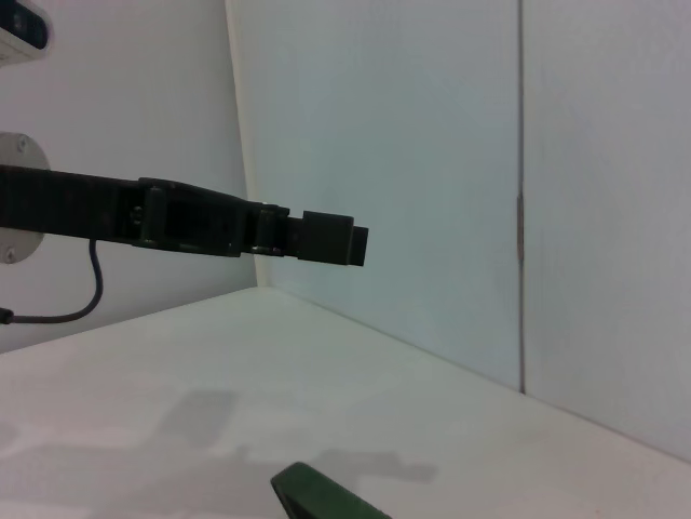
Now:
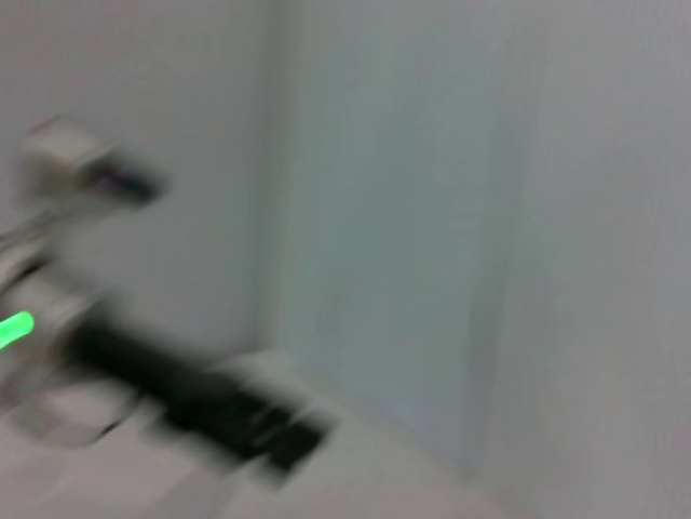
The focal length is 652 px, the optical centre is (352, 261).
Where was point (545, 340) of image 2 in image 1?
[547, 246]
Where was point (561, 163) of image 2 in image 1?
[548, 24]
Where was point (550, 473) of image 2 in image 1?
[567, 400]
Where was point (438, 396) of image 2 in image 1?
[423, 334]
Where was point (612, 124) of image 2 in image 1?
out of view
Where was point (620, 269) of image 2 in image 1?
[635, 142]
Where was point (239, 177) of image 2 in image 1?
[157, 116]
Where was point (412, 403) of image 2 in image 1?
[394, 348]
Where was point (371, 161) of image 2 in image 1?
[311, 75]
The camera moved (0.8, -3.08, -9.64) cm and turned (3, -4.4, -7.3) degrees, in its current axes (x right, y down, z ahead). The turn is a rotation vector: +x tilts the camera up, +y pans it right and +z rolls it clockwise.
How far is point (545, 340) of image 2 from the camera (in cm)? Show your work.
Match in image 1: (547, 246)
Lens distortion: small
Without the rotation = (547, 246) rotated by (-3, 4.4, 7.3) degrees = (601, 309)
Parallax in x = 601 - 545 = 56 px
Pixels from centre = 601 - 352 = 249 px
Depth = (focal length * move right - pixels from centre * move ahead) / parallax = (652 * 0.8 - 249 * (-9.64)) / 56 = (521.6 - (-2400.36)) / 56 = 2921.96 / 56 = 52.2 cm
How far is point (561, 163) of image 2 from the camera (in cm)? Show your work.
Match in image 1: (548, 24)
Lens distortion: small
Without the rotation = (548, 24) rotated by (-3, 4.4, 7.3) degrees = (627, 86)
Parallax in y = 86 - 163 = -77 px
Pixels from centre = 86 - 261 = -175 px
Depth = (focal length * move down - pixels from centre * move ahead) / parallax = (652 * (-3.08) - (-175) * (-9.64)) / (-77) = (-2008.16 - 1687) / (-77) = -3695.16 / (-77) = 48.0 cm
